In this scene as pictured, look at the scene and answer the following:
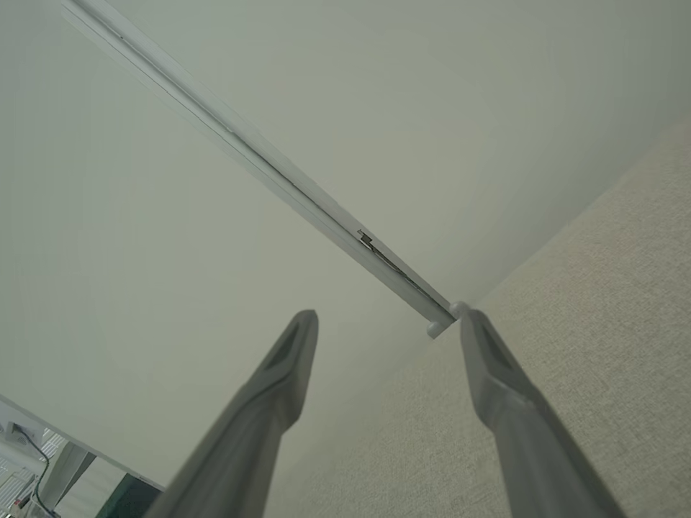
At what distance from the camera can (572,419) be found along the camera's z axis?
209mm

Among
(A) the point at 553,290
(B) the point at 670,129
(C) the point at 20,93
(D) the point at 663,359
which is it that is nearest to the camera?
(D) the point at 663,359

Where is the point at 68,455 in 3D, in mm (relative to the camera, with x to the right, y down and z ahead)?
(-1052, 749, 1363)

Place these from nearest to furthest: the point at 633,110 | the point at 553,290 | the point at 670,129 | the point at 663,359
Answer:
the point at 663,359 < the point at 553,290 < the point at 670,129 < the point at 633,110

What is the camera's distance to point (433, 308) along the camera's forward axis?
788 millimetres

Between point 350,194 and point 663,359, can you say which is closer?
point 663,359

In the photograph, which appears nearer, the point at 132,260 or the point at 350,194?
the point at 350,194

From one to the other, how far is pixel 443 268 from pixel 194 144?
0.55 meters

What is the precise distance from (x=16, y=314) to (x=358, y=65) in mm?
1004

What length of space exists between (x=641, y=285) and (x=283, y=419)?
282 mm

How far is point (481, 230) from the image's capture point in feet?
2.31

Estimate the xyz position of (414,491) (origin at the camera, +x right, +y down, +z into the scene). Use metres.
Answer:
(0.057, 0.196, 0.278)

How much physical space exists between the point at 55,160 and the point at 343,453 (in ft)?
2.61

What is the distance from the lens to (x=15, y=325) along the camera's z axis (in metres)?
0.94

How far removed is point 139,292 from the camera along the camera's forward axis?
85.7 centimetres

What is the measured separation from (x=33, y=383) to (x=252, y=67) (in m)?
1.03

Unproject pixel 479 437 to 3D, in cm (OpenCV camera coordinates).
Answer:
(10.6, 14.3, 26.2)

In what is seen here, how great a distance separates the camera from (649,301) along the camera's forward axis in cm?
22.3

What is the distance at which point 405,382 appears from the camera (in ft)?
1.44

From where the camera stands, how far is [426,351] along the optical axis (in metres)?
0.46

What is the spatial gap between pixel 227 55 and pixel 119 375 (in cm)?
81.9

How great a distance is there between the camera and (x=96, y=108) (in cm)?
71.6

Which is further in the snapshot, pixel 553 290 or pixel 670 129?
pixel 670 129
